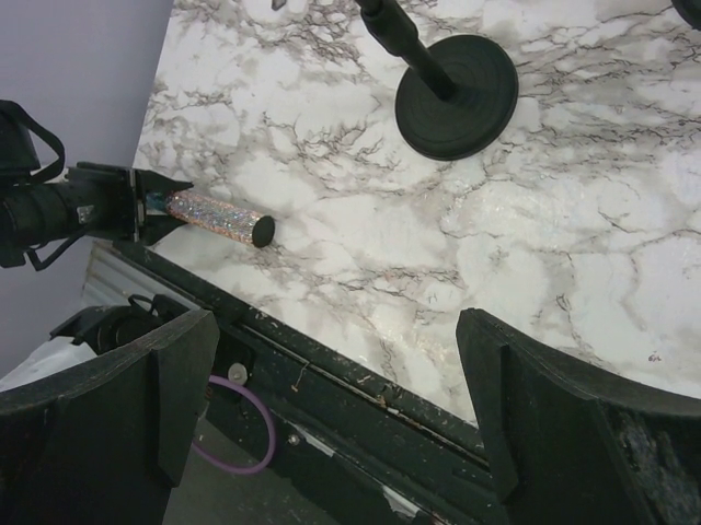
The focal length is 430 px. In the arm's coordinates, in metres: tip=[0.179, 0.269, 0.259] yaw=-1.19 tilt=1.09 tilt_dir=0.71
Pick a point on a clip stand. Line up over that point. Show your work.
Clip stand: pixel (458, 88)
Going straight down, the gripper lands at: (506, 318)
Offset right in the image ≈ -0.023 m
Offset up in the image ≈ 0.198 m
Image right, in the arm's axes = (cos(yaw), sin(yaw)) = (cos(-1.19), sin(-1.19)) = (0.372, -0.928)
Image up, in the arm's axes = (-sin(yaw), cos(yaw)) = (0.928, 0.372)
Move = offset right × image right + offset up × image up = -0.023 × (0.372, -0.928) + 0.198 × (0.928, 0.372) = (0.175, 0.095) m
New position = tip + move = (0.179, 0.269) + (0.175, 0.095) = (0.354, 0.364) m
Length of the move = √(0.175² + 0.095²) = 0.199 m
Lined up to begin with (within 0.02 m)? 0.199 ≥ 0.02, so no
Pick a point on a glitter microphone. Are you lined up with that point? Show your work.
Glitter microphone: pixel (246, 226)
Going straight down, the gripper lands at: (506, 318)
Offset right in the image ≈ -0.253 m
Offset up in the image ≈ 0.100 m
Image right, in the arm's axes = (cos(yaw), sin(yaw)) = (cos(-1.19), sin(-1.19)) = (0.372, -0.928)
Image up, in the arm's axes = (-sin(yaw), cos(yaw)) = (0.928, 0.372)
Move = offset right × image right + offset up × image up = -0.253 × (0.372, -0.928) + 0.100 × (0.928, 0.372) = (-0.001, 0.272) m
New position = tip + move = (0.179, 0.269) + (-0.001, 0.272) = (0.178, 0.541) m
Length of the move = √((-0.001)² + 0.272²) = 0.272 m
Lined up (within 0.02 m)? 0.272 ≥ 0.02, so no
